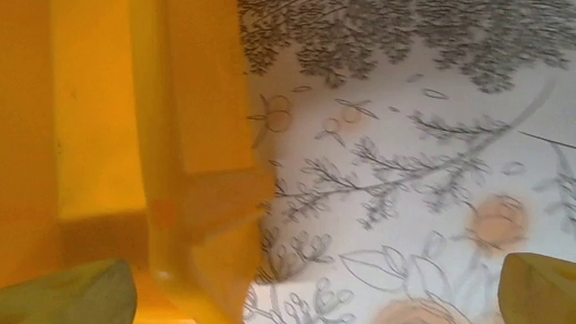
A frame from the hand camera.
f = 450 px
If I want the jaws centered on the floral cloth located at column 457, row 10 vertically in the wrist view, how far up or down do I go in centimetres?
The vertical component of the floral cloth's offset from the gripper axis, in the wrist image, is 3.4 centimeters up.

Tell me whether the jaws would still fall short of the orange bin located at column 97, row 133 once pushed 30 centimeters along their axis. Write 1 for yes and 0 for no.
0

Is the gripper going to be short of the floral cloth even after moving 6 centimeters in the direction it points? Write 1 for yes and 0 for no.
1

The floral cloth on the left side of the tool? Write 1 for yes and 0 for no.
0

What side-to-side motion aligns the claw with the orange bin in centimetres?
The lateral move that lines the hand up with the orange bin is 10.0 centimeters left.

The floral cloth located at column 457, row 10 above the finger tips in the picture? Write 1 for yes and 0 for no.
1.

